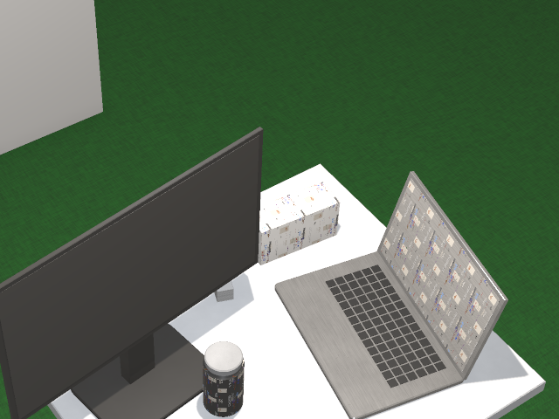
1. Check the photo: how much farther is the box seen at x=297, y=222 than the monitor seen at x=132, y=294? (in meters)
approximately 0.36 m
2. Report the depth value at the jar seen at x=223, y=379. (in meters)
approximately 2.09 m
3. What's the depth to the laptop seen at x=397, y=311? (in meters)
approximately 2.34 m
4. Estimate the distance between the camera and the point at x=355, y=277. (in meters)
approximately 2.39 m
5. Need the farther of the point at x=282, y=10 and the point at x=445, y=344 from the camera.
the point at x=282, y=10
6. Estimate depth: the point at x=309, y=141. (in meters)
approximately 3.76 m
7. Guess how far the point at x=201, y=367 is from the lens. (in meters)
approximately 2.23 m
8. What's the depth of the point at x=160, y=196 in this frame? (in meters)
approximately 1.93 m
